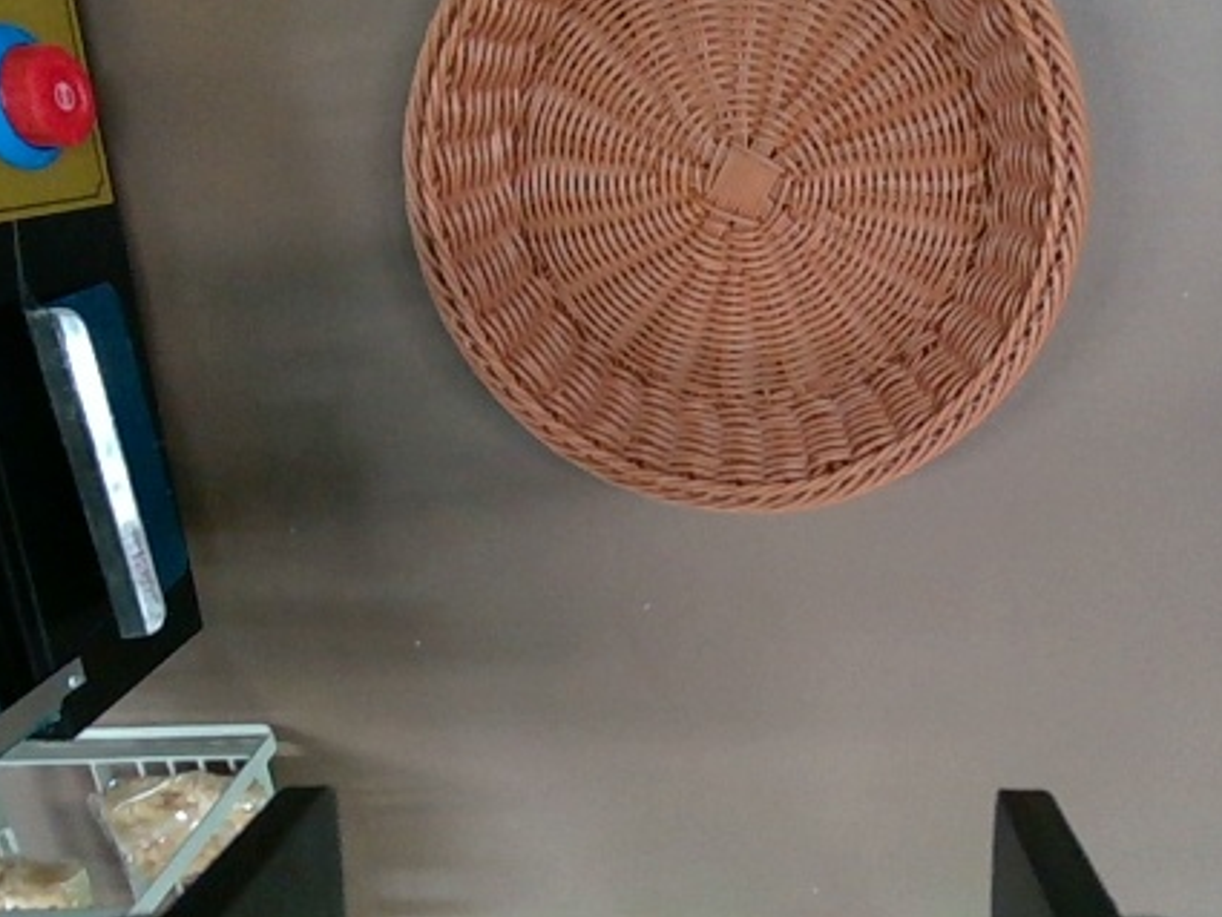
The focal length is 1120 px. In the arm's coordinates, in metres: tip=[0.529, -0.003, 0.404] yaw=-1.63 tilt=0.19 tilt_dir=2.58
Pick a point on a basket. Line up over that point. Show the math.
Basket: pixel (746, 139)
Where the gripper would land: (800, 296)
Offset right in the image ≈ -0.024 m
Offset up in the image ≈ 0.073 m
Image right, in the arm's axes = (cos(yaw), sin(yaw)) = (cos(-1.63), sin(-1.63)) = (-0.059, -0.998)
Image up, in the arm's axes = (-sin(yaw), cos(yaw)) = (0.998, -0.059)
Move = offset right · image right + offset up · image up = -0.024 · (-0.059, -0.998) + 0.073 · (0.998, -0.059) = (0.074, 0.020) m
Target = tip + move = (0.529, -0.003) + (0.074, 0.020) = (0.603, 0.017) m
Length of the move = √(0.074² + 0.020²) = 0.077 m
Lined up to begin with (within 0.02 m)? 0.077 ≥ 0.02, so no
